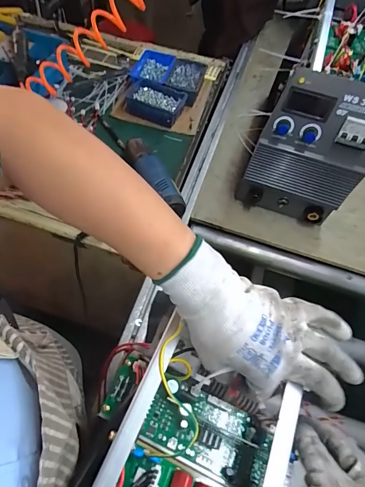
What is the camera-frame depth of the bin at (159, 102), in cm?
89.1
